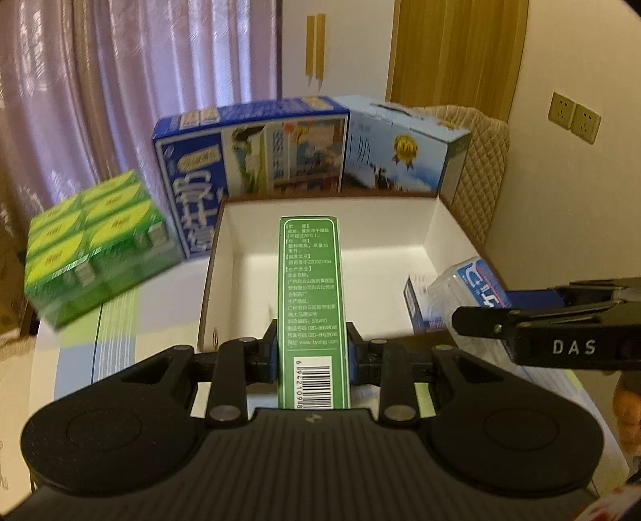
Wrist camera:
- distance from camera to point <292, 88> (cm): 106.9
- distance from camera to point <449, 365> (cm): 7.9
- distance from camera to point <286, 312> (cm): 12.6
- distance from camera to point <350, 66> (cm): 66.5
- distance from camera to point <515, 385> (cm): 6.1
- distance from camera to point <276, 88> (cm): 119.3
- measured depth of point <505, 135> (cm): 68.7
